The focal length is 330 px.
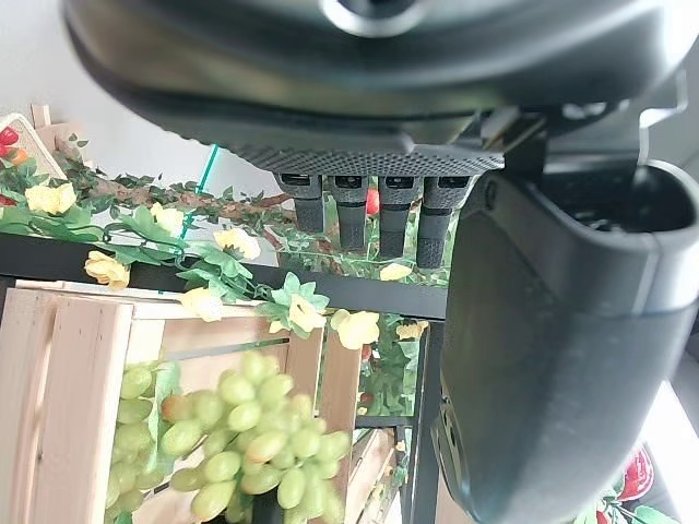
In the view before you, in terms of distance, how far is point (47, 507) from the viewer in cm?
20.8

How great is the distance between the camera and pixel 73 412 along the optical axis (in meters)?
0.207

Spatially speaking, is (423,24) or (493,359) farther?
(493,359)

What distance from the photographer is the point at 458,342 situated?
8.7cm

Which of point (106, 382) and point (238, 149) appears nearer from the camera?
point (238, 149)

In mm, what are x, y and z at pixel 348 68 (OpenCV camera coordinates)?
(-3, -29, 47)

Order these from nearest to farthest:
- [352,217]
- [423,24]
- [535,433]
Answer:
[423,24], [535,433], [352,217]

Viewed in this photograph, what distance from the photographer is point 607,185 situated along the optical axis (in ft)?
0.178

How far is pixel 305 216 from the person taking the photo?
0.148 metres

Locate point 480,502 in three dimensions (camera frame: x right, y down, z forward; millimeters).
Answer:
(28, 57, 83)

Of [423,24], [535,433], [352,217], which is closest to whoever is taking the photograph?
[423,24]

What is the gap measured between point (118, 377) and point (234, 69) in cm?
22.8

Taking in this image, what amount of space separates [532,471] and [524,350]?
0.028 meters

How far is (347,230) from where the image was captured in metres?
0.170

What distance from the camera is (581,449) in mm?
63

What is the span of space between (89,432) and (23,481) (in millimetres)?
81

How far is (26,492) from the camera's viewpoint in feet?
0.711

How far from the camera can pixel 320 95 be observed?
50 millimetres

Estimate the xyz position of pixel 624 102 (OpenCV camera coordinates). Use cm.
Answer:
(3.7, -2.5, 4.8)

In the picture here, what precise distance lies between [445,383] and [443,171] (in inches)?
2.35

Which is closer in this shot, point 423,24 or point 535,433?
point 423,24
